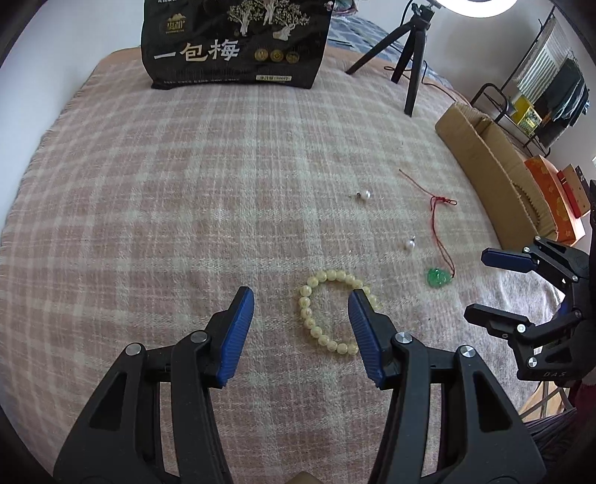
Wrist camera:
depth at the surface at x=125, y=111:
19.4 cm
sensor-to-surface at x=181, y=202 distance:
16.3 cm
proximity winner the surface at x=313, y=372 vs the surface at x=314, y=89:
the surface at x=313, y=372
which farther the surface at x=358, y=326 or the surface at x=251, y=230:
the surface at x=251, y=230
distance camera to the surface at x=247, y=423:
10.9 cm
